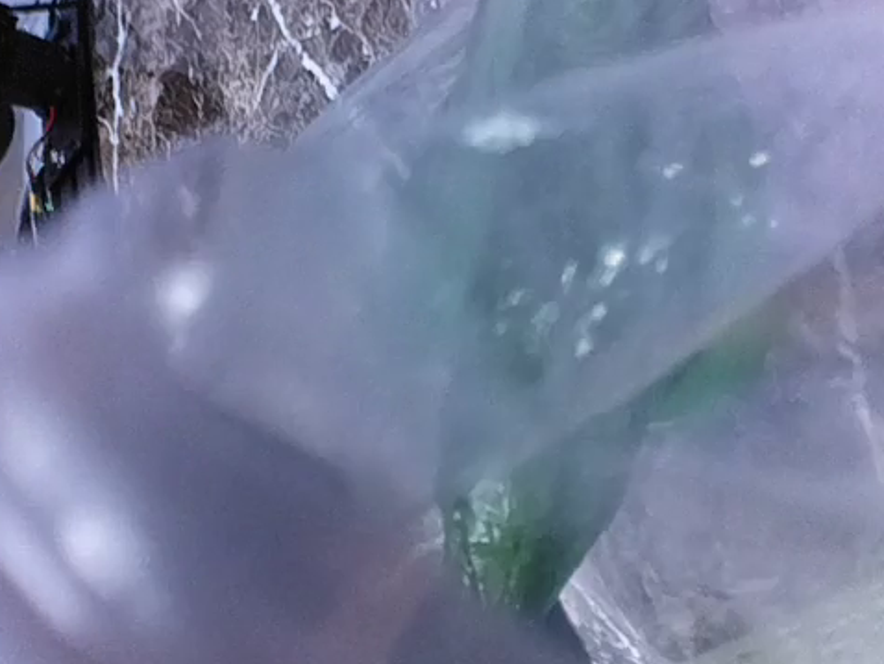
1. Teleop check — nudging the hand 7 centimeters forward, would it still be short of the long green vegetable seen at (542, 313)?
Yes
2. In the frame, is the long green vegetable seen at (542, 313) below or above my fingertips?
The long green vegetable seen at (542, 313) appears above the fingertips in the frame.
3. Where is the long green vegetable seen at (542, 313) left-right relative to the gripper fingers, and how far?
About 19 millimeters right.
